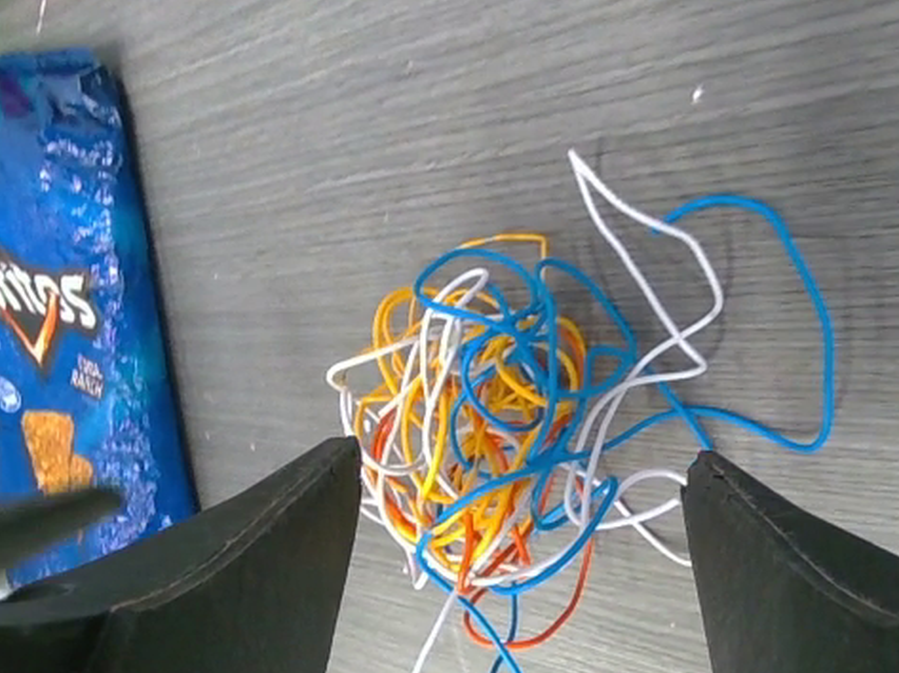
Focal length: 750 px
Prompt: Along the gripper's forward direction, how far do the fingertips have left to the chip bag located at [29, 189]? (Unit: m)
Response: Around 0.180m to go.

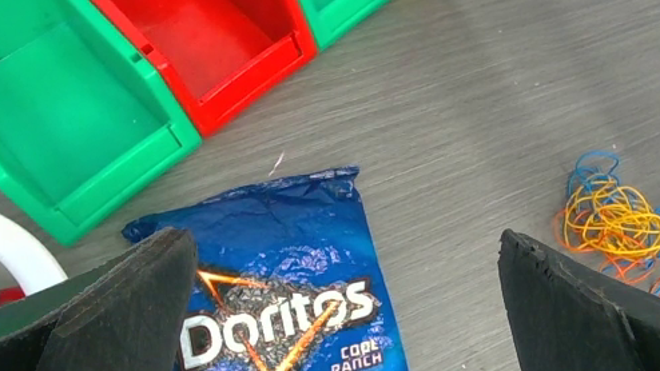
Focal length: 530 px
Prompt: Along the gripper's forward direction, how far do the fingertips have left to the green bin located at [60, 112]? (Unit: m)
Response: Around 0.223m to go.

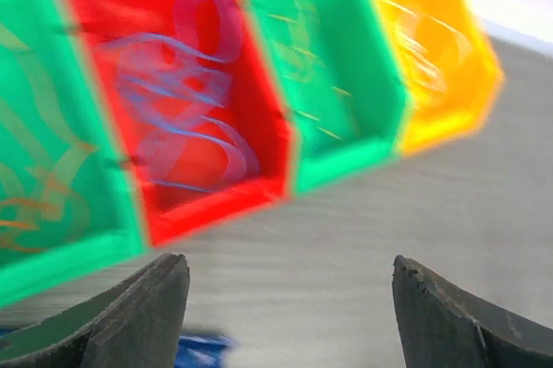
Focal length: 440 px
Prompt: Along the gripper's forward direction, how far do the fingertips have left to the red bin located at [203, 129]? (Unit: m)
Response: Around 0.207m to go.

